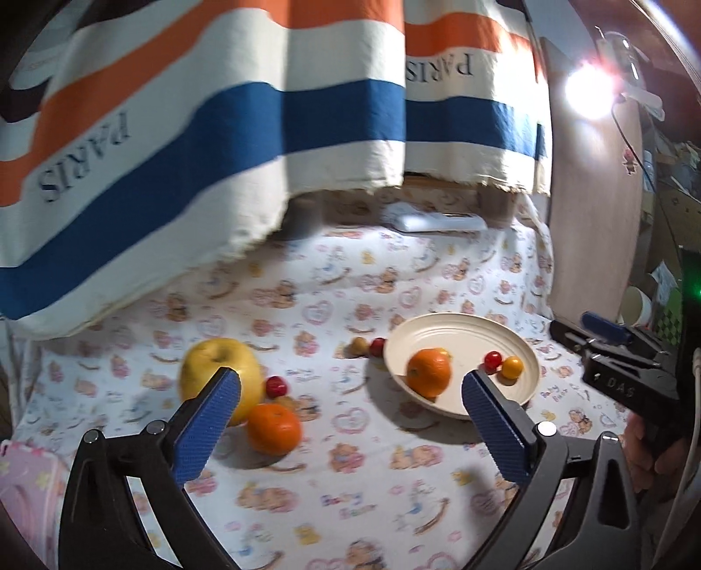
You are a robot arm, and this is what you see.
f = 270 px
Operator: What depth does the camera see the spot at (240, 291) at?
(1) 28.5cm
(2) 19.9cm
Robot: 1
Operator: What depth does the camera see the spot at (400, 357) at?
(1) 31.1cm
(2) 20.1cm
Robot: 1
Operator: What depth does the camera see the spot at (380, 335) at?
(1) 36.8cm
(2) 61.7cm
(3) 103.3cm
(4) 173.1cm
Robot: 1
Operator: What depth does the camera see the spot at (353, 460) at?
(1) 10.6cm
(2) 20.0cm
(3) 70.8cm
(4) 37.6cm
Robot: 2
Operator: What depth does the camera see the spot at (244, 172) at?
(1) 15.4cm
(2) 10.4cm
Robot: 1
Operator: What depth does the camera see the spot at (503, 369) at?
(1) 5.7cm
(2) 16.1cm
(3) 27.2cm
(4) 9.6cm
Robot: 3
